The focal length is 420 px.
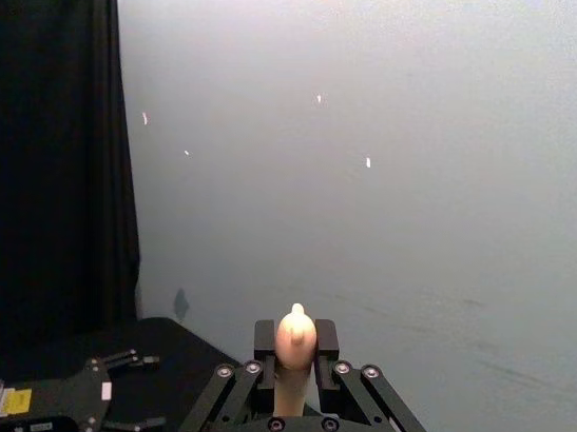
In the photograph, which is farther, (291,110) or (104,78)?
(104,78)

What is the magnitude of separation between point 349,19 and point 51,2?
0.760 metres

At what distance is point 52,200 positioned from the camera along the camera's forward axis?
924 mm

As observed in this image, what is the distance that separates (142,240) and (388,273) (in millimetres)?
686

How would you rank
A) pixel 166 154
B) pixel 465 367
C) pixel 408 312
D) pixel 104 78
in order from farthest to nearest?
pixel 104 78, pixel 166 154, pixel 408 312, pixel 465 367

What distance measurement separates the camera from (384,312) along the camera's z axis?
510 millimetres

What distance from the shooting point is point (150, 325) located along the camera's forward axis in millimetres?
886

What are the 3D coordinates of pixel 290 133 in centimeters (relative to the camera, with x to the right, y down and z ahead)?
(0.3, -11.8, 58.9)

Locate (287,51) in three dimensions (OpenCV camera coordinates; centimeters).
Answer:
(-0.2, -23.2, 57.3)

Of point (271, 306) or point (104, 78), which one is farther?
point (104, 78)

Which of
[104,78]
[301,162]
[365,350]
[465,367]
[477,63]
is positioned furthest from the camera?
[104,78]

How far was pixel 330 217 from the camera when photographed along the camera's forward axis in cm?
55.3

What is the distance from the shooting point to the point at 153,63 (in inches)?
33.74

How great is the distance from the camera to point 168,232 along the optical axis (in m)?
0.896

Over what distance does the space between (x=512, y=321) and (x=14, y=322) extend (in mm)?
966

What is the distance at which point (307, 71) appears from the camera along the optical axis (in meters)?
0.551

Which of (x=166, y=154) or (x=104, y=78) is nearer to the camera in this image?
(x=166, y=154)

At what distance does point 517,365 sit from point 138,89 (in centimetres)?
87.3

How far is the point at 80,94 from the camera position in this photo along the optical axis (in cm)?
94.4

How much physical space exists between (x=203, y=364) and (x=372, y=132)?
498mm

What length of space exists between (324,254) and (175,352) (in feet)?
1.273

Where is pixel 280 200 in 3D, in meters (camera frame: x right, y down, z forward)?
(-0.013, -0.023, 0.623)

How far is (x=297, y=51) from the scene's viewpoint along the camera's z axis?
22.04 inches
